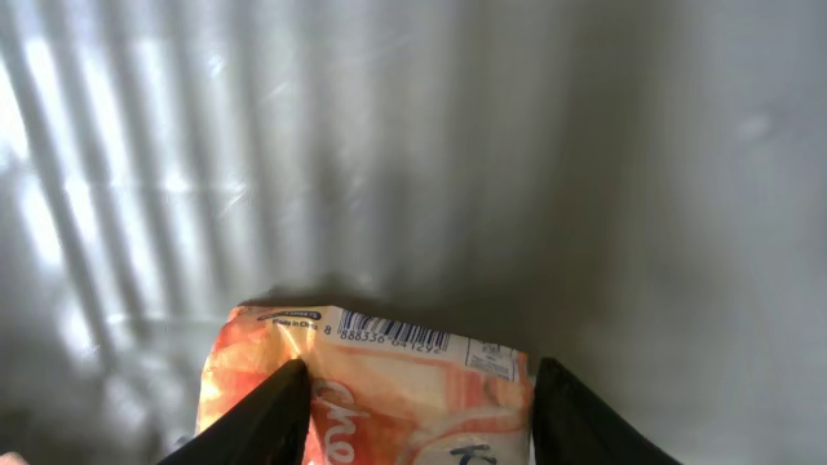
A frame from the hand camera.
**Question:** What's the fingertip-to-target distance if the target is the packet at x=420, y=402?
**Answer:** Approximately 11 millimetres.

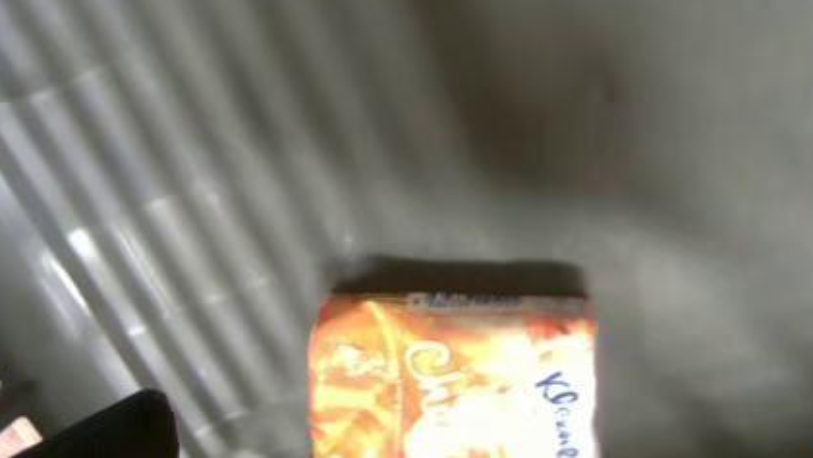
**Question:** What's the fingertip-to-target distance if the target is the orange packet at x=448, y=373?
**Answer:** Approximately 63 millimetres.

